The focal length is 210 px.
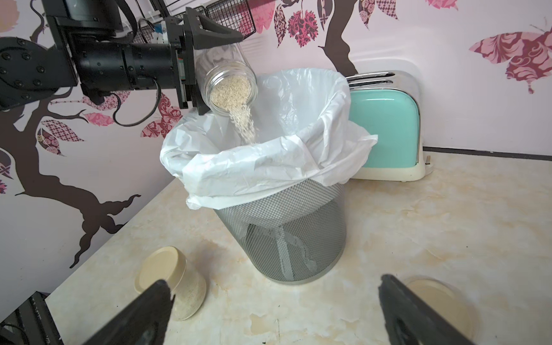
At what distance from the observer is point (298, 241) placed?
0.317 meters

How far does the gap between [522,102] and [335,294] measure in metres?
0.546

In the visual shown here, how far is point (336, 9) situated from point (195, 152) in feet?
1.560

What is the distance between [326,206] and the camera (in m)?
0.306

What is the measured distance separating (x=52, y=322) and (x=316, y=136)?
0.705 meters

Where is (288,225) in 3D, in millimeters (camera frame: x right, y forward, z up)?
(17, 294, -67)

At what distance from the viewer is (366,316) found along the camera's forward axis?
0.336 meters

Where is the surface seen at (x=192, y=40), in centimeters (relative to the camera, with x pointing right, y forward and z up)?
(-10.6, 26.8, 15.6)

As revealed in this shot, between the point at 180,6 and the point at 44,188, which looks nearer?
the point at 44,188

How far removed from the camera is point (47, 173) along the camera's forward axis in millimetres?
570

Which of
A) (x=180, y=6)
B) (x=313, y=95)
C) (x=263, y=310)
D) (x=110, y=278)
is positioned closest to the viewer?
(x=313, y=95)

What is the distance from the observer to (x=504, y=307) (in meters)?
0.299

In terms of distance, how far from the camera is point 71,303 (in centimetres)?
51.6

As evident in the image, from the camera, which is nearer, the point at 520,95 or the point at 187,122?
the point at 187,122

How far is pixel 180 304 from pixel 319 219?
285mm

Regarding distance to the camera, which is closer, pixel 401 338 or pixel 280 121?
pixel 401 338

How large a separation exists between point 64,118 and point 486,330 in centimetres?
96.0

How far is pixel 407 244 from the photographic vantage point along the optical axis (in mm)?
395

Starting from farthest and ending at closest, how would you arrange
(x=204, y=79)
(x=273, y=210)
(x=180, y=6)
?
(x=180, y=6) > (x=204, y=79) > (x=273, y=210)

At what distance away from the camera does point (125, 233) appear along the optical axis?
652 mm

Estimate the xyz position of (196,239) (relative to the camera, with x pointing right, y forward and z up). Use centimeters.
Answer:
(-20.5, 55.4, -15.9)

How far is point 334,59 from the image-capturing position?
0.571 metres

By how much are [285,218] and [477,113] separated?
54.3cm
